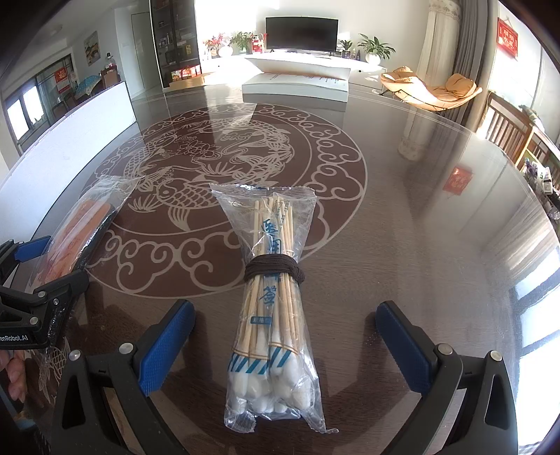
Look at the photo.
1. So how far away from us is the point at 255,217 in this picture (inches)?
4.3 inches
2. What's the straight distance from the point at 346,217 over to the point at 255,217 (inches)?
2.6 inches
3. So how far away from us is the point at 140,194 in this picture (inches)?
6.3 inches
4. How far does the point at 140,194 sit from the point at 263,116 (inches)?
7.7 inches
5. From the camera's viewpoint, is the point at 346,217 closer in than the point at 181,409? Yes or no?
No
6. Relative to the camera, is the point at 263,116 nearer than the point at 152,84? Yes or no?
Yes
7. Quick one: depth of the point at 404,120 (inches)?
11.4 inches
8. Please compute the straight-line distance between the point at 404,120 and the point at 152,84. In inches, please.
187.5 inches
